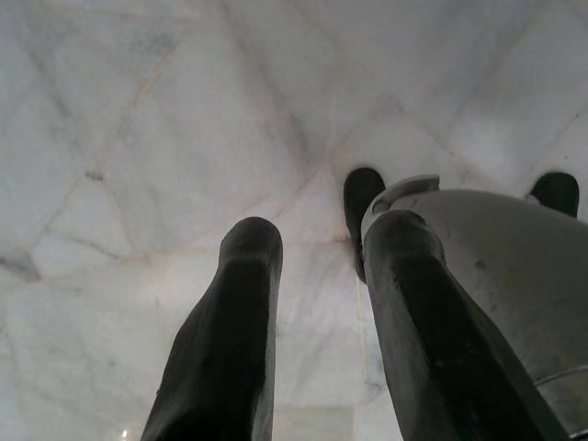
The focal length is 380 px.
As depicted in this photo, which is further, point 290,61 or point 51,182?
point 51,182

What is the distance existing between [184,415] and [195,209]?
0.553m

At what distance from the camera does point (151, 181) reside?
599 millimetres

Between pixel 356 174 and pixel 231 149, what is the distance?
0.196 metres

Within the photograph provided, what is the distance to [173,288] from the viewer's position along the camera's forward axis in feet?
2.060

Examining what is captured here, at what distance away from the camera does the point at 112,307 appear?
0.644 metres

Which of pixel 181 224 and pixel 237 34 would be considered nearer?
pixel 237 34

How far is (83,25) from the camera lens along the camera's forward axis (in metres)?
0.565

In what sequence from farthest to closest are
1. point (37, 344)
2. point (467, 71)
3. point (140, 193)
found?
point (37, 344), point (140, 193), point (467, 71)

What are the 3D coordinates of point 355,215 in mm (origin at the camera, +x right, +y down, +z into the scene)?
(89, -6, 571)

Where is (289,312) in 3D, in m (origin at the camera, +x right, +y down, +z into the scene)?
(-0.012, 0.156, 0.619)

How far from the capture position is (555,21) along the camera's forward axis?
0.515 meters

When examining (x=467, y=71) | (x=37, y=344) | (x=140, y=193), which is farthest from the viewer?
(x=37, y=344)

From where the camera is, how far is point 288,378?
0.638 meters

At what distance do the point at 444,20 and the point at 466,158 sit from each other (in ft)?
0.655

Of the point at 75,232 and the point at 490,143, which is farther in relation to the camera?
the point at 75,232

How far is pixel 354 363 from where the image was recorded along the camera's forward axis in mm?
623

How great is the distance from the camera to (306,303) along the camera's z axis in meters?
0.613

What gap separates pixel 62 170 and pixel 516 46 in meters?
0.727

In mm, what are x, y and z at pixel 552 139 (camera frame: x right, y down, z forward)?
(377, -119, 542)

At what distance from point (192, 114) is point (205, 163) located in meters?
0.078

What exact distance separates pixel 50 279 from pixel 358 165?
564 mm

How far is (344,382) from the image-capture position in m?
0.631
